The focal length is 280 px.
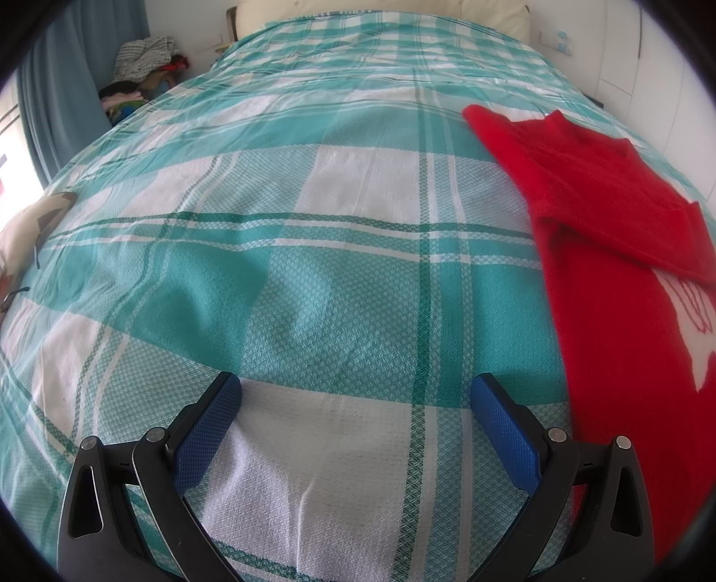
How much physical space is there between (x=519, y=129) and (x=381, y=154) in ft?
0.534

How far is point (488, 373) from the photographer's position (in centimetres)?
9.4

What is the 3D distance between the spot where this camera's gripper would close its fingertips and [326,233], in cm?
7.2

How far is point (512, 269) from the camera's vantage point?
0.406 feet

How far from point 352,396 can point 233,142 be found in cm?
24.8

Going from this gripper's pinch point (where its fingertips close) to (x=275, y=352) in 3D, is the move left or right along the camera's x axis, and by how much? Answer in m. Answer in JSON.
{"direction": "left", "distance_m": 0.031}

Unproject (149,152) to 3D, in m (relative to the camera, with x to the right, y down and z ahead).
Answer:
(-0.285, -0.201, 0.265)

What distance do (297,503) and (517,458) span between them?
0.069 meters

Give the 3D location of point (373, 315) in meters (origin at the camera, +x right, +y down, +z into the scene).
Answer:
(0.008, 0.007, 0.116)

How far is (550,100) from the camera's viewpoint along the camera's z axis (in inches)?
13.55

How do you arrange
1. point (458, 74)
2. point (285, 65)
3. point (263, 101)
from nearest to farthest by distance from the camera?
point (263, 101), point (458, 74), point (285, 65)

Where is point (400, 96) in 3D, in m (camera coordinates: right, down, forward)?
(0.050, -0.220, 0.241)

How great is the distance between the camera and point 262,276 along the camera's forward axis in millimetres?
130

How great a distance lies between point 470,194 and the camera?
0.517ft

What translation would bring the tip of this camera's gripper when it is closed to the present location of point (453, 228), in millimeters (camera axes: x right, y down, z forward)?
(55, -73, 12)

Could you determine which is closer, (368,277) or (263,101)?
(368,277)

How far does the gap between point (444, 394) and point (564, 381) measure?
0.056m

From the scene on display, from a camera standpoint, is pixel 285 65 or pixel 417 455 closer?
pixel 417 455

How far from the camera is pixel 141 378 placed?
94 millimetres

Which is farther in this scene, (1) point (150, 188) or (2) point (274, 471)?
(1) point (150, 188)

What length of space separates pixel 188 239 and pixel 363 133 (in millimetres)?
155

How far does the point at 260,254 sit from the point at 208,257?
0.032 metres

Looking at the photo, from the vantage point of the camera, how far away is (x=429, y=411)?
0.304 feet

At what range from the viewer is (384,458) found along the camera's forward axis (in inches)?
3.11

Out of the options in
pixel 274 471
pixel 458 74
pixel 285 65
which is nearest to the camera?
pixel 274 471

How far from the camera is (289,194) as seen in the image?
16.4cm

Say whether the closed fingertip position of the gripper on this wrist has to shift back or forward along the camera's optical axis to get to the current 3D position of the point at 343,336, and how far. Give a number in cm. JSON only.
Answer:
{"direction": "back", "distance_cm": 2.0}
